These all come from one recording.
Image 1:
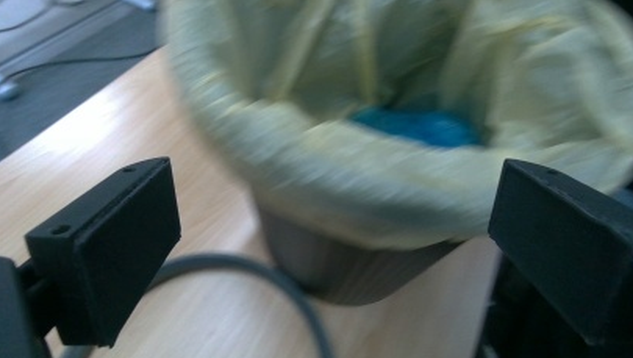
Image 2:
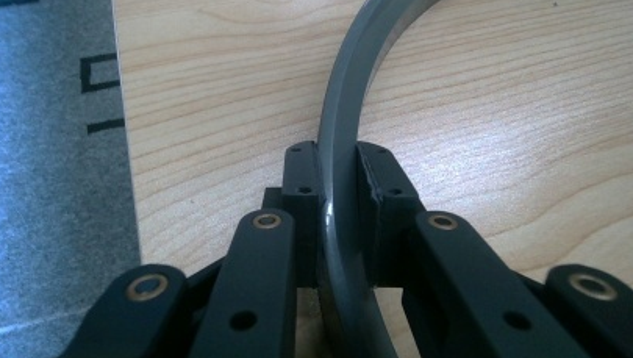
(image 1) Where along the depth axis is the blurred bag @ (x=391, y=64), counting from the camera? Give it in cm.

Roughly 30.9 centimetres.

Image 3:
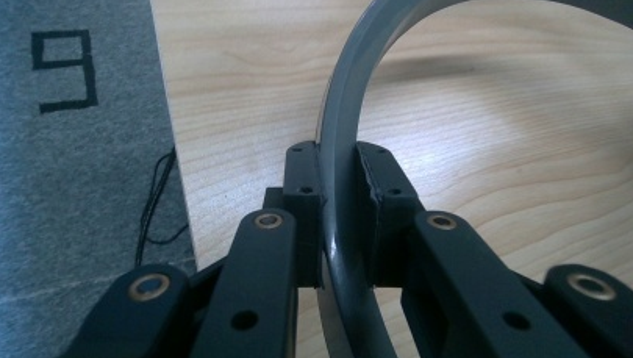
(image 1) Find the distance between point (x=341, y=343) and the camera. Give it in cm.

Roughly 34.0 centimetres.

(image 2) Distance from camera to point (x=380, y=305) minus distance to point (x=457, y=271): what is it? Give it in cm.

Roughly 3.2 centimetres.

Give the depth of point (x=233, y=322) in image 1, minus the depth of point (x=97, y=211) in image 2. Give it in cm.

-37.9 centimetres.

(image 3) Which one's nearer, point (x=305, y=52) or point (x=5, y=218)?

Point (x=305, y=52).

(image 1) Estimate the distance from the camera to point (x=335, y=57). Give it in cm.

Roughly 28.1 centimetres.

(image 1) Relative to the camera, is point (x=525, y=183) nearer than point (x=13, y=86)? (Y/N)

Y.

